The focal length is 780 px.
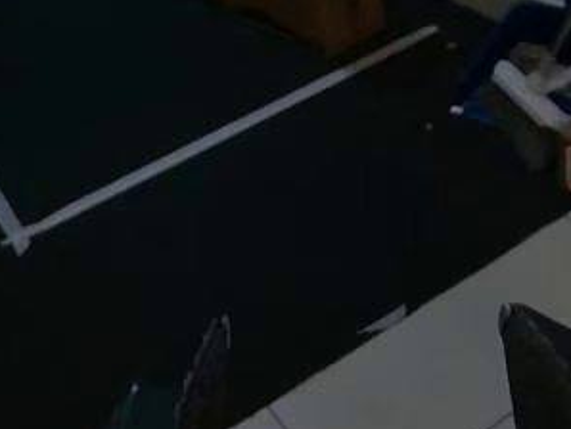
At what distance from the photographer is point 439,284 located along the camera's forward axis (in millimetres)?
1087

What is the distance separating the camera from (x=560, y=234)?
111.4 cm

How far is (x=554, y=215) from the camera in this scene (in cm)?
114.7

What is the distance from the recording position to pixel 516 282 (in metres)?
1.064

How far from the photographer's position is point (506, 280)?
1070 mm

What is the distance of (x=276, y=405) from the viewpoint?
992 mm

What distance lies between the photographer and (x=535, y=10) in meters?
1.399
